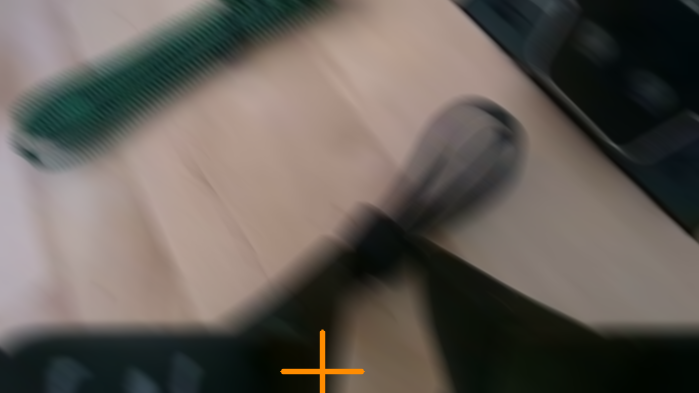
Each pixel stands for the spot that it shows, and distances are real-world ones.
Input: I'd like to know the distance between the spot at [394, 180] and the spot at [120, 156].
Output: Around 0.122 m.
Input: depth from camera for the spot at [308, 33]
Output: Around 0.150 m.
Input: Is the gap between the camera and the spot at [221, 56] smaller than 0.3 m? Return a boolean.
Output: True
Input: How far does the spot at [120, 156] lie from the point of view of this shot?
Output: Around 0.156 m.
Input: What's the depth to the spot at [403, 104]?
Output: Around 0.133 m.
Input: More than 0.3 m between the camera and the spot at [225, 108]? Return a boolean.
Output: False
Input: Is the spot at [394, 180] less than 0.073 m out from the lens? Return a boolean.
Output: False
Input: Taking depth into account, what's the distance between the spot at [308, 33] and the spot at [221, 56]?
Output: Around 0.040 m.
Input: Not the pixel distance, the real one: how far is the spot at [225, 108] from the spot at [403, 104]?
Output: Around 0.075 m.
